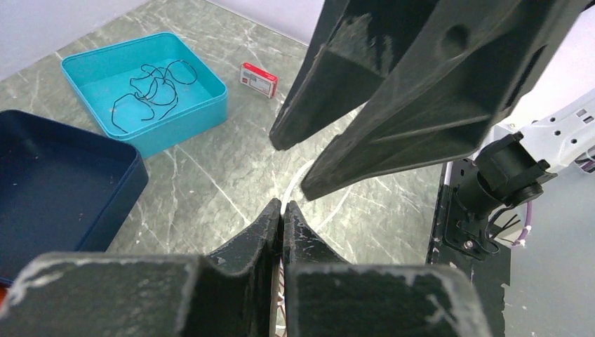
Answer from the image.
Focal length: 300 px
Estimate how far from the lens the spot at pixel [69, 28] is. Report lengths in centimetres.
About 52.9 cm
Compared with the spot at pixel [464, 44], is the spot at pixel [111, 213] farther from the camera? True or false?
True
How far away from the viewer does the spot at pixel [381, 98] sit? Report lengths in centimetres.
About 10.5 cm
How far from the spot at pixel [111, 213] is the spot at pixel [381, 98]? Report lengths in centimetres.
About 35.4 cm
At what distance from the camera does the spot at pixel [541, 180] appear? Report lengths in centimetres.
About 38.9 cm
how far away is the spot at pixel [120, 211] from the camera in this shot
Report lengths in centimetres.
About 36.8 cm
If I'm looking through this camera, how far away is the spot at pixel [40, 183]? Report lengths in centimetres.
About 38.8 cm
